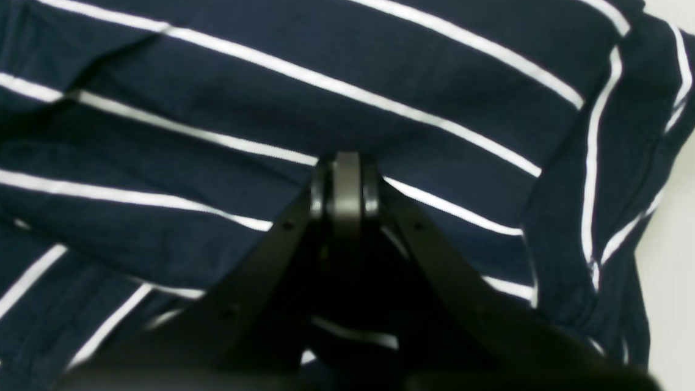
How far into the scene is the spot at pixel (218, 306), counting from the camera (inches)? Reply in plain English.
The distance from the camera to the spot at pixel (218, 306) is 2.3 in.

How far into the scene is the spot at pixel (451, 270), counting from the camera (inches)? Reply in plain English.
The distance from the camera to the spot at pixel (451, 270) is 2.7 in.

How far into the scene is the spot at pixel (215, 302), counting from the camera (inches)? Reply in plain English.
The distance from the camera to the spot at pixel (215, 302) is 2.4 in.

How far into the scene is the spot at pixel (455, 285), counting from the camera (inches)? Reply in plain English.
The distance from the camera to the spot at pixel (455, 285) is 2.5 in.

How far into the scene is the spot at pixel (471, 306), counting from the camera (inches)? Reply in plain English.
The distance from the camera to the spot at pixel (471, 306) is 2.3 in.

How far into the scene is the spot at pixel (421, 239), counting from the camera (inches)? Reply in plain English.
The distance from the camera to the spot at pixel (421, 239) is 3.0 in.

